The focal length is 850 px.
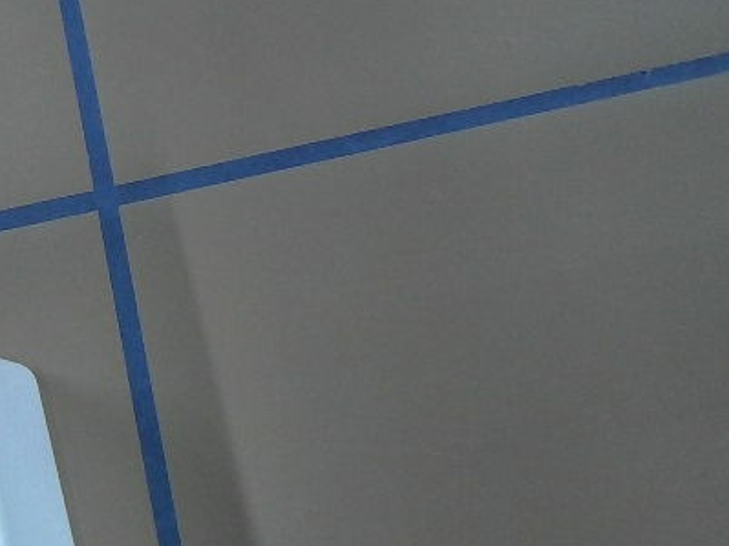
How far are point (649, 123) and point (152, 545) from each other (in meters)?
0.307

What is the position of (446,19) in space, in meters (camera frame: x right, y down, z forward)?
(0.041, -0.126, 0.419)

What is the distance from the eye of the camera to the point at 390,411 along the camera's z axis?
39.8 centimetres

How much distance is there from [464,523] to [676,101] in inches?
8.89

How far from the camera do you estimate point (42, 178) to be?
397 mm

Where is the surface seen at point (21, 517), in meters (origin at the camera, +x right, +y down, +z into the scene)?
(-0.128, 0.092, 0.315)

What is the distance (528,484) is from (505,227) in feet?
0.390

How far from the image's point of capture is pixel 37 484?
34.6cm

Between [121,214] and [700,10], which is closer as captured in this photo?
[121,214]

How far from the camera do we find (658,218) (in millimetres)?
415

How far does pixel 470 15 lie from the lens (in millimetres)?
420

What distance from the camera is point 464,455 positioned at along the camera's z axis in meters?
0.398

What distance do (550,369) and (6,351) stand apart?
25.3 centimetres

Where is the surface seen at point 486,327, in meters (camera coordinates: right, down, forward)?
(0.057, 0.025, 0.405)

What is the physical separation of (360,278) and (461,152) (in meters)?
0.078

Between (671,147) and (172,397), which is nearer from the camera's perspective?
(172,397)

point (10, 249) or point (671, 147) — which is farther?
point (671, 147)

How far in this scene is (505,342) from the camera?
0.405 meters

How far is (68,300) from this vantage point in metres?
0.392

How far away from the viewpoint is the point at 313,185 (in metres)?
0.406

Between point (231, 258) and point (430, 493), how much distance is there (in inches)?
5.58
